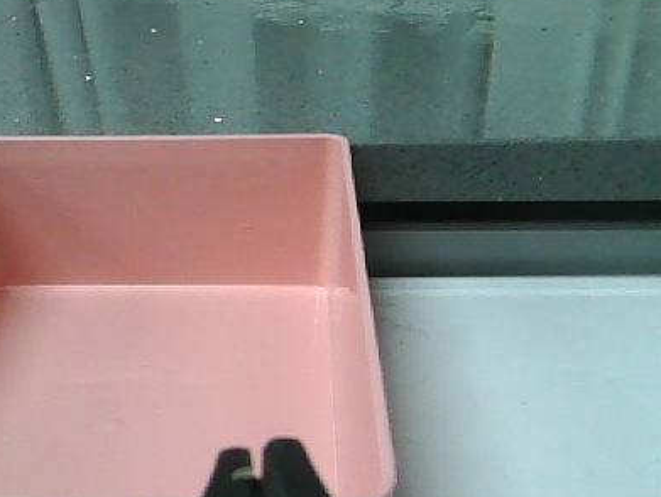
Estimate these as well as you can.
Is the camera more than 30 cm away from the surface at (316, 381)?
yes
Is the camera more than 25 cm away from the surface at (590, 286)?
yes
Is the camera more than 93 cm away from the surface at (98, 409)?
no
Is the camera more than 100 cm away from the surface at (147, 308)?
no
Is the camera more than 100 cm away from the surface at (545, 323)?
no
Is the camera more than 30 cm away from the surface at (325, 196)?
yes
From the surface at (325, 196), how far is the surface at (545, 323)? Reply in plain English.
About 15 cm apart.
